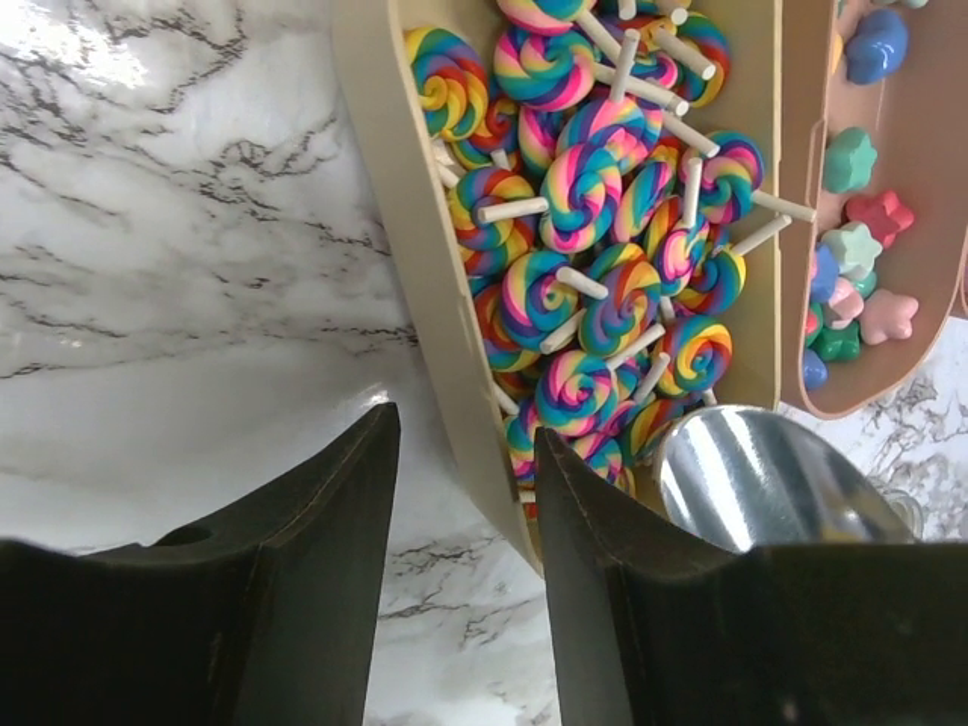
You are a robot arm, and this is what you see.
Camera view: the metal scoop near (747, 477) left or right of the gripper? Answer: right
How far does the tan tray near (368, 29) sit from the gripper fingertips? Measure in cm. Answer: roughly 9.4 centimetres
